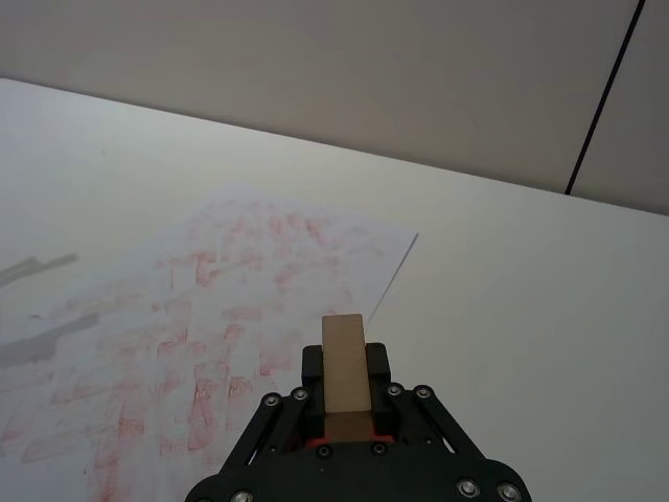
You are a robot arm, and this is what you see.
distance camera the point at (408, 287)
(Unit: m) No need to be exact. ~0.31 m.
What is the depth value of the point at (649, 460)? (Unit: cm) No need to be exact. ~21 cm.
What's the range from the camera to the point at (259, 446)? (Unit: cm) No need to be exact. ~13 cm.
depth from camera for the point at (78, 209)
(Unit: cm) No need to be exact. ~39 cm.
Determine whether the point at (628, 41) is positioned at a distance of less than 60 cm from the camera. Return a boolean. True
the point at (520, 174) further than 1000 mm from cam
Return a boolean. False
